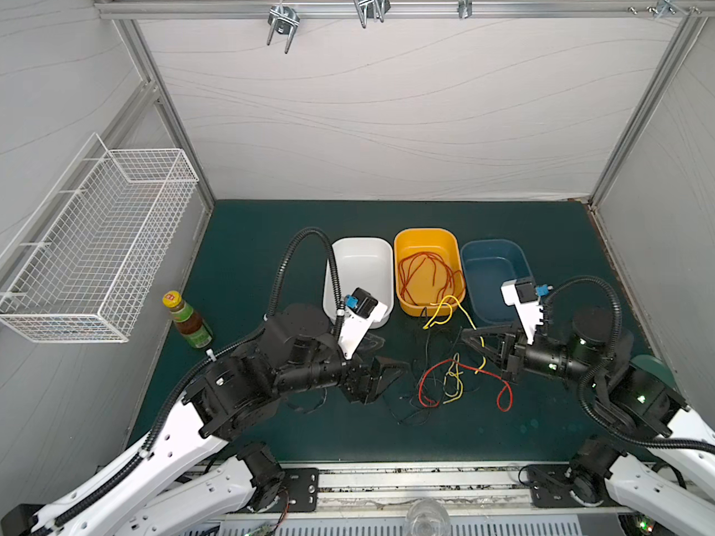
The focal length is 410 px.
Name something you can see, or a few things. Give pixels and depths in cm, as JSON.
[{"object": "white vent grille strip", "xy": [247, 534], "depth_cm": 69.3}, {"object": "aluminium crossbar rail", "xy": [353, 5], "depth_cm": 68.5}, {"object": "sauce bottle yellow cap", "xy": [187, 323], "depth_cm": 84.0}, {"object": "white wire basket", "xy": [85, 260], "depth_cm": 69.7}, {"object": "clear glass cup front", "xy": [426, 530], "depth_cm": 64.6}, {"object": "metal bracket", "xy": [665, 2], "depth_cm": 78.3}]
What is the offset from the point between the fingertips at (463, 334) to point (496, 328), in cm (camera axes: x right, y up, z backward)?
4.8, 1.6, 2.6
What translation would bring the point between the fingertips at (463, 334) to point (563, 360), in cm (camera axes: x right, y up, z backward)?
12.7, -1.7, 8.5
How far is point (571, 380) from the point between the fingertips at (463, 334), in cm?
16.9
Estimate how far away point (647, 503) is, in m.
0.59
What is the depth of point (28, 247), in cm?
61.1
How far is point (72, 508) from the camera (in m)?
0.40
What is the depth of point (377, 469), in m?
0.78
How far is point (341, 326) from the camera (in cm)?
54.4
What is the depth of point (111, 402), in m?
0.81
